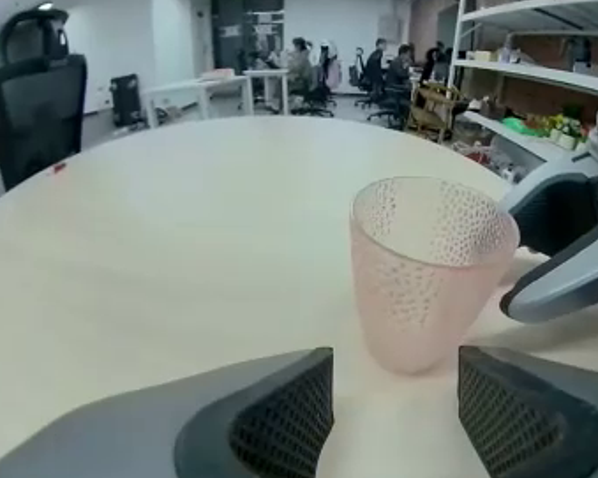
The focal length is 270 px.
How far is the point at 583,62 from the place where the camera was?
607mm

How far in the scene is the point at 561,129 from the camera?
3.294 feet

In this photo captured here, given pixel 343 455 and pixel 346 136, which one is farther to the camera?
pixel 346 136

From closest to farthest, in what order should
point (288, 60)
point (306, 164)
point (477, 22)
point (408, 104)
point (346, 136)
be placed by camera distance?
point (306, 164) < point (346, 136) < point (477, 22) < point (408, 104) < point (288, 60)

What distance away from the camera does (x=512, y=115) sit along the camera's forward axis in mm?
1406

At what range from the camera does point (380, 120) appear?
393.4cm

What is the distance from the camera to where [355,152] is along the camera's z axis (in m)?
0.50

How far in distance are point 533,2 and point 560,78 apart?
588 mm

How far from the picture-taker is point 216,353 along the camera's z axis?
0.640ft

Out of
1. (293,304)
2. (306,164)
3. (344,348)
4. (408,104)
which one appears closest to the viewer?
(344,348)

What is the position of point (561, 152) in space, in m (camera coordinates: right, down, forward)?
(1.438, -0.494, 0.962)

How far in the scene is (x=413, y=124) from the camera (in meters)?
2.62

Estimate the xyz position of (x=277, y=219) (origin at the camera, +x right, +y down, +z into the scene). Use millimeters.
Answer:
(-26, -23, 329)

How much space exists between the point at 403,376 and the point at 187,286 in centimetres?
19.8

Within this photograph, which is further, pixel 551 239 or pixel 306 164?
pixel 306 164

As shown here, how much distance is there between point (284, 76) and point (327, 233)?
3710mm

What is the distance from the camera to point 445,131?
2.35 m

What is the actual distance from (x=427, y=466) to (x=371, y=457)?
31 millimetres

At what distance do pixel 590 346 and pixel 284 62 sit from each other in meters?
4.38

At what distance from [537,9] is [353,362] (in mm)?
2128

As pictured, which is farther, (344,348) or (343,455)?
(344,348)

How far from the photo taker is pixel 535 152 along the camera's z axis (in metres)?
1.06

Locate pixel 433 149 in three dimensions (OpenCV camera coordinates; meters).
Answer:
(0.274, -0.194, 0.494)
